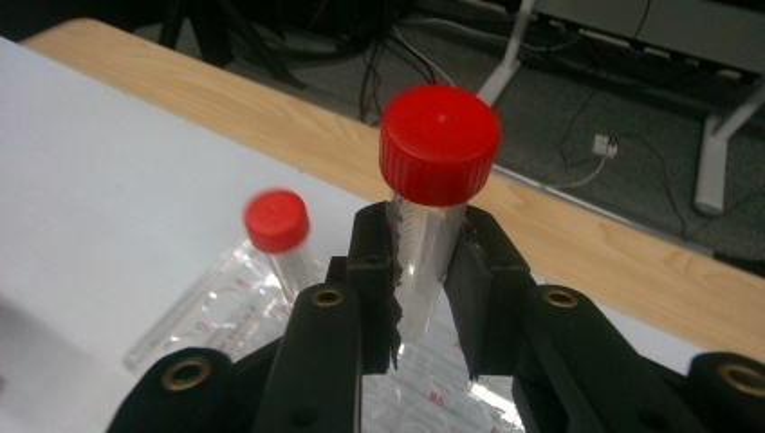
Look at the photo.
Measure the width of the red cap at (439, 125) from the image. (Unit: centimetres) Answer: About 1.7 cm
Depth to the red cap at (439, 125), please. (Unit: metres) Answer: About 0.058 m
